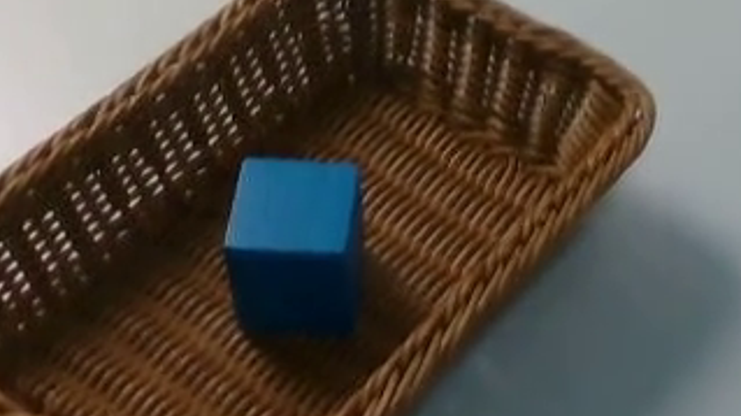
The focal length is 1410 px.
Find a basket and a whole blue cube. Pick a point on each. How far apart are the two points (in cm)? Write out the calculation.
Basket: pixel (56, 307), depth ≈ 60.1 cm
Whole blue cube: pixel (296, 238), depth ≈ 56.2 cm
Difference in the image plane ≈ 11.0 cm
Depth difference = 60.1 - 56.2 = 3.9 cm
Total distance = √(difference in the image plane² + depth difference²) = √(11.0² + 3.9²) = 11.7 cm
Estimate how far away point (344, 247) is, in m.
0.56
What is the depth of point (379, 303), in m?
0.61
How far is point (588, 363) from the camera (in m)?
0.61
